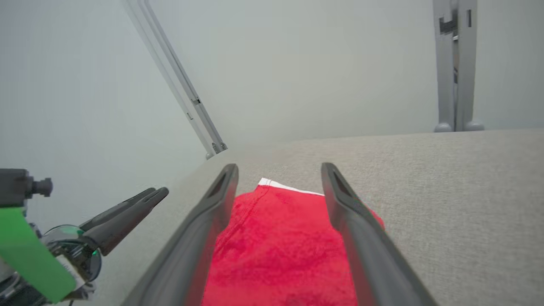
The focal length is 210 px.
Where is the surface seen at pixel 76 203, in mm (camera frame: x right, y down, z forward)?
(-603, 159, 621)

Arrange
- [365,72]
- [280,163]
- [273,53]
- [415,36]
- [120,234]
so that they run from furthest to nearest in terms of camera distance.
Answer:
[273,53], [365,72], [415,36], [280,163], [120,234]

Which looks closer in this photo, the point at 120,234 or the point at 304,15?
the point at 120,234

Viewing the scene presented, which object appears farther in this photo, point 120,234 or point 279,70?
point 279,70

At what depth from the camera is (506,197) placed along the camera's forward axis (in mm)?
188

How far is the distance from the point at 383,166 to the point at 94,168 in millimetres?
820

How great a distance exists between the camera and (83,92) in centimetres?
63.5

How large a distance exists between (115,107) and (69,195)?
316mm

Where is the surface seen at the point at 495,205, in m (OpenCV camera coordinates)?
(0.205, 0.049, 0.186)

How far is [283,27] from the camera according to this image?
65.1cm

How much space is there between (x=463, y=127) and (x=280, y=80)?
55.7 cm

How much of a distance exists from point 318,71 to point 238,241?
60.7cm

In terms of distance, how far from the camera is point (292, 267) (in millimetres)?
167

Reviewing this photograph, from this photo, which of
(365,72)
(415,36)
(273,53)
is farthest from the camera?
(273,53)

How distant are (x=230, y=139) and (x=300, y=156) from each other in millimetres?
798

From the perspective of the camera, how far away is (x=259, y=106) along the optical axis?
2.847 ft

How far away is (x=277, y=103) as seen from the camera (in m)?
0.83

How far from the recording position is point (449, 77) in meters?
0.50

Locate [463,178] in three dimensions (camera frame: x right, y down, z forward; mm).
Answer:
(208, 30, 226)

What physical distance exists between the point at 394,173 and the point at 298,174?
14.0 cm

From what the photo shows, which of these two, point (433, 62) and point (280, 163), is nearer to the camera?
point (280, 163)

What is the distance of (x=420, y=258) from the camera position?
175mm

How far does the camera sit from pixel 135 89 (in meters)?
0.77
